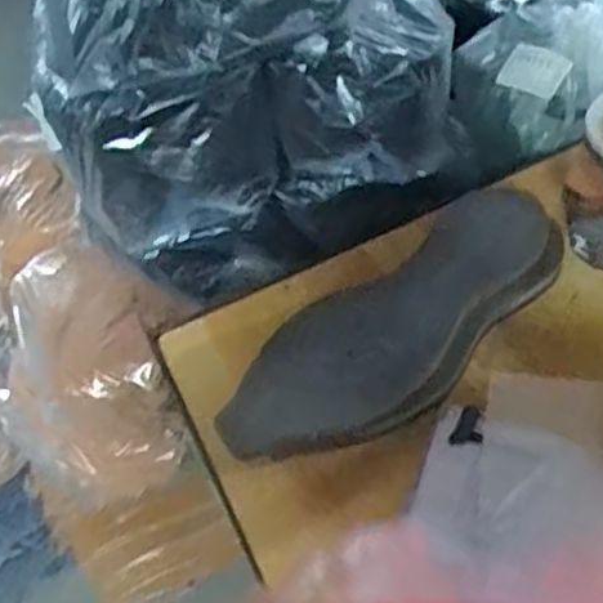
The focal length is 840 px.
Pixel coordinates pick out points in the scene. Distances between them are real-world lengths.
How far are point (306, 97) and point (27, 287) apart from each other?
15.42 inches

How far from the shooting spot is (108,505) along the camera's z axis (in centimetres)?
101.5

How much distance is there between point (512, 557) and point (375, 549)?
29.6 centimetres

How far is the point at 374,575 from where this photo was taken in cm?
27.7

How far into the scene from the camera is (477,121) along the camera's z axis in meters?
0.95

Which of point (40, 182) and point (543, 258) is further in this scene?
point (40, 182)

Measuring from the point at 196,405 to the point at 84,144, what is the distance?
0.24 m

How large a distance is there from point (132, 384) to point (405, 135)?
1.154 feet

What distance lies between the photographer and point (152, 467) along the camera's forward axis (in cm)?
91.9

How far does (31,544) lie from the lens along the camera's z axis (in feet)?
4.26

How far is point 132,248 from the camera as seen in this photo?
0.77 m

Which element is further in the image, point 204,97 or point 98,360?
point 98,360

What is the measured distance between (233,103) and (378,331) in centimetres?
22.1

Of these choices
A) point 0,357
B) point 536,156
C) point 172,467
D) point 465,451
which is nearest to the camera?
point 465,451

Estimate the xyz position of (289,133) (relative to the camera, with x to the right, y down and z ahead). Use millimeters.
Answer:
(-10, -148, 736)

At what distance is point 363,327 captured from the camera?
25.42 inches

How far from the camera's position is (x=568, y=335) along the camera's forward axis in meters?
0.68

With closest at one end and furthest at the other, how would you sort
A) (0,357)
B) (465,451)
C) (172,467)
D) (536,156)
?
(465,451) → (536,156) → (172,467) → (0,357)

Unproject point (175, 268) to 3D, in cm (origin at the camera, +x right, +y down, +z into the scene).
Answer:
(-11.5, -3.1, 79.3)

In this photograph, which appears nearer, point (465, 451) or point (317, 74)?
point (465, 451)

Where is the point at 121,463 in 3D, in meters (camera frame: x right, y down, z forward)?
(-0.187, 0.170, 0.911)

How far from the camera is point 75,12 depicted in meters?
0.63

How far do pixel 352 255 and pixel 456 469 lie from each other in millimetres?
231
